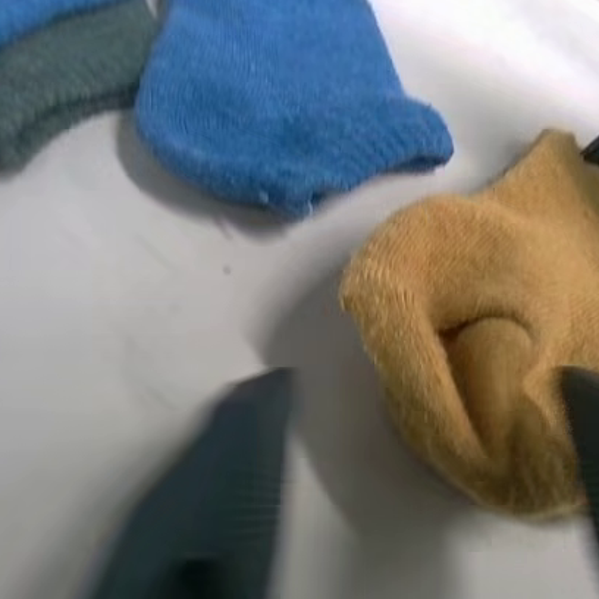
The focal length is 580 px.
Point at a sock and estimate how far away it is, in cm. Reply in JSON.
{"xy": [275, 104], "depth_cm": 17.2}
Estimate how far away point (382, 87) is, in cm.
19.7
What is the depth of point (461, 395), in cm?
12.1
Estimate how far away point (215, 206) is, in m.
0.151
